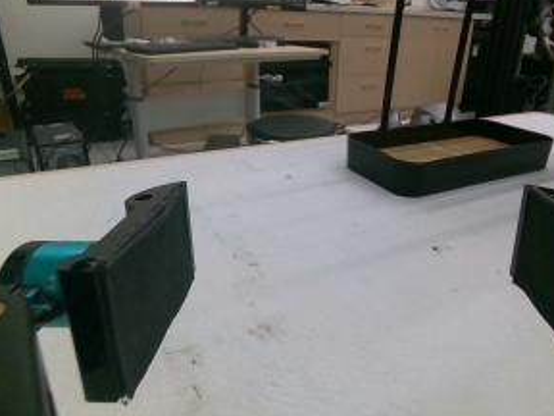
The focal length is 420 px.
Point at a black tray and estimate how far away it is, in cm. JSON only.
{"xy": [451, 160], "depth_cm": 34.4}
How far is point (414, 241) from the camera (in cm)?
27.4
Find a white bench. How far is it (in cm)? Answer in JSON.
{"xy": [308, 245], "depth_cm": 26.6}
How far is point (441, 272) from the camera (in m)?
0.242
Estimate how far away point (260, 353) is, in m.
0.180
